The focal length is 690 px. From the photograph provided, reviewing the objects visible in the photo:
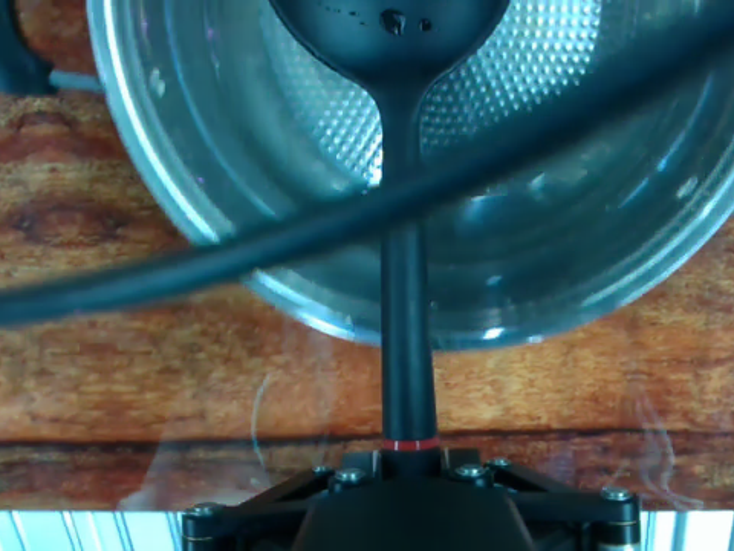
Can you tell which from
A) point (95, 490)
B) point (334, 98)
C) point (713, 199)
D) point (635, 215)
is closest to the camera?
point (713, 199)

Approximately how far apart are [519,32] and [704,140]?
0.11 metres

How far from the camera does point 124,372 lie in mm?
469

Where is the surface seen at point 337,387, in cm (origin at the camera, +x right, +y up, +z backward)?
(-2.0, -7.4, -45.6)

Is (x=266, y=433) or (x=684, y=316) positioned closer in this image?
(x=684, y=316)

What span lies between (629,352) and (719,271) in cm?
7.2

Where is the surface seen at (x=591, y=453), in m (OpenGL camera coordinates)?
(0.150, -0.119, -0.453)

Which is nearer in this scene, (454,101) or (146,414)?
(454,101)

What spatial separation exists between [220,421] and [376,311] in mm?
195

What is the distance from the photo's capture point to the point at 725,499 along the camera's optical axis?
0.45 metres

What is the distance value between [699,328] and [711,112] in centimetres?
15.8

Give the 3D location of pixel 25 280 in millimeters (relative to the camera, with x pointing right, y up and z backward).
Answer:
(-214, -4, -451)

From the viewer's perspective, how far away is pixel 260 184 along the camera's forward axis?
35.9 centimetres

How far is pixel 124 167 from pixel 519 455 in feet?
1.01

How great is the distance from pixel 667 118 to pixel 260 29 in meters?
0.21

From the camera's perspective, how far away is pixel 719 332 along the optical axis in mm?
409

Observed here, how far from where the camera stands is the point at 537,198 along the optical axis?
1.218ft

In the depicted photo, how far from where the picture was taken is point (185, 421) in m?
0.48

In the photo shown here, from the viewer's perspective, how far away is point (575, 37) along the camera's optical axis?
0.35m

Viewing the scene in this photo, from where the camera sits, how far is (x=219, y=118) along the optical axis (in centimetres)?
35.2

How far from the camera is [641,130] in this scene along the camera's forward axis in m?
0.34

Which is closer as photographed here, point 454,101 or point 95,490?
point 454,101

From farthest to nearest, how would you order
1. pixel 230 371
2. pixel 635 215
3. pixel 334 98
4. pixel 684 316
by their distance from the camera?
1. pixel 230 371
2. pixel 684 316
3. pixel 334 98
4. pixel 635 215
